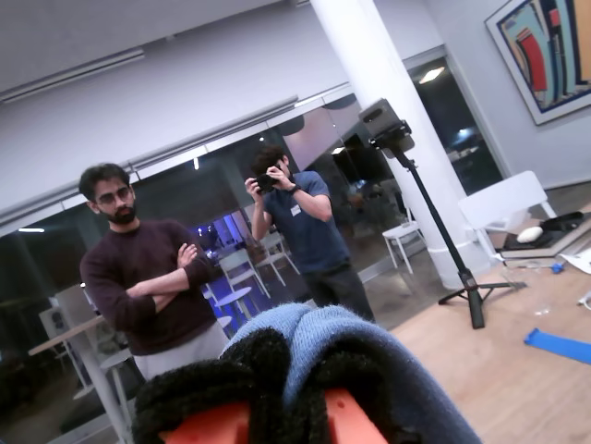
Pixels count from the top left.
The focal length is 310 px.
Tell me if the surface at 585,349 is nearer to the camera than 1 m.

yes

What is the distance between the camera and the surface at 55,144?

approximately 2.77 m

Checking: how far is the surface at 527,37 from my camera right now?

approximately 2.92 m

